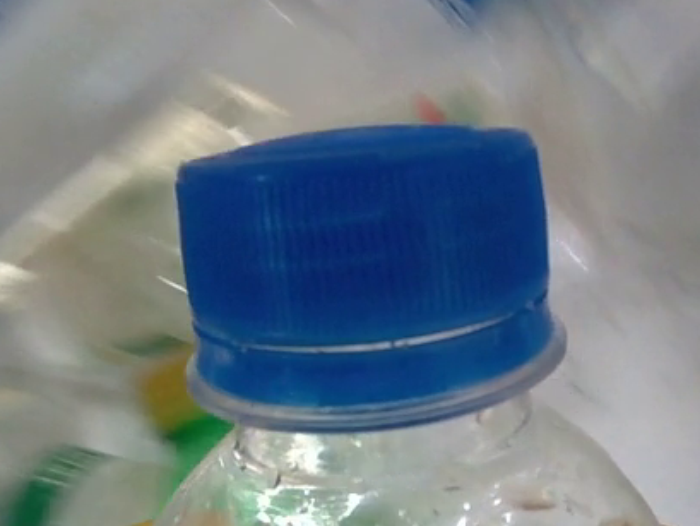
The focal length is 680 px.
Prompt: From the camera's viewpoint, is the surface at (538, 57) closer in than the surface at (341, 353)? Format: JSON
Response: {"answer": false}

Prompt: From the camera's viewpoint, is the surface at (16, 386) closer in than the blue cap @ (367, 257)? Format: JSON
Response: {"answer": false}

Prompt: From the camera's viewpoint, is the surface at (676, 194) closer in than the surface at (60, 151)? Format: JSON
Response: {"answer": true}

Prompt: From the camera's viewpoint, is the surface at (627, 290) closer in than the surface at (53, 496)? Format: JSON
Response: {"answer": true}

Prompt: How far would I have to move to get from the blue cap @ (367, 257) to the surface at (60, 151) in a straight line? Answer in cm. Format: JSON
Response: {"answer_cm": 22.6}

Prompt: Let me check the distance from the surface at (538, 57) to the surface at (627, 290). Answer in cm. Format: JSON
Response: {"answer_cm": 6.8}

